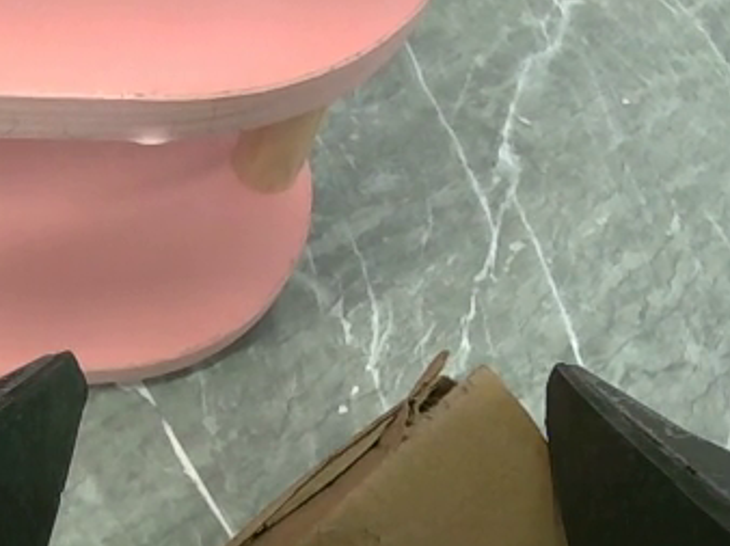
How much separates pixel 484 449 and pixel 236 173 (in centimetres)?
23.2

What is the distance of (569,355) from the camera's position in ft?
1.36

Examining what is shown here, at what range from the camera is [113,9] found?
179 millimetres

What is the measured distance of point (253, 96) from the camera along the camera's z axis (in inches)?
7.16

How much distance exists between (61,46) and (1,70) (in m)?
0.01

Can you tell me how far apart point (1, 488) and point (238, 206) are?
25.3 cm

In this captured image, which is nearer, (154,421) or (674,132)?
(154,421)

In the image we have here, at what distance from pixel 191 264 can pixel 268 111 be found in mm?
163

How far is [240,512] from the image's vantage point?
331 mm

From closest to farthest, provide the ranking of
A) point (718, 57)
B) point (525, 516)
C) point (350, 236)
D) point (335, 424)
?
point (525, 516) < point (335, 424) < point (350, 236) < point (718, 57)

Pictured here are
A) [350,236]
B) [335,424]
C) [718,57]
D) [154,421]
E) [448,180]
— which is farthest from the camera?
[718,57]

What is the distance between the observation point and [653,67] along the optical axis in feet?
1.75

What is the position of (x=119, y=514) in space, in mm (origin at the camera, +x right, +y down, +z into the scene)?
(-93, 92, 316)

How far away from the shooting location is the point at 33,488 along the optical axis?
0.13 metres

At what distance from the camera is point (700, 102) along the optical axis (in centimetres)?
53.1

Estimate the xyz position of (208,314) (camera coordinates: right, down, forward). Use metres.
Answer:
(-0.062, 0.016, 0.335)

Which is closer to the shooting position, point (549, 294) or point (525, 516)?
point (525, 516)

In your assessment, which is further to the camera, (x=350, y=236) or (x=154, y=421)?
(x=350, y=236)

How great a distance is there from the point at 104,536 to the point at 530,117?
1.031 feet

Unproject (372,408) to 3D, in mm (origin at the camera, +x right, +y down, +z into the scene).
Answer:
(3, 59, 368)

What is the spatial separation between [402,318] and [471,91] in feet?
0.50

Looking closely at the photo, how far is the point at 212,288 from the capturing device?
0.34 m

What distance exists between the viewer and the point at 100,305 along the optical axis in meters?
0.32
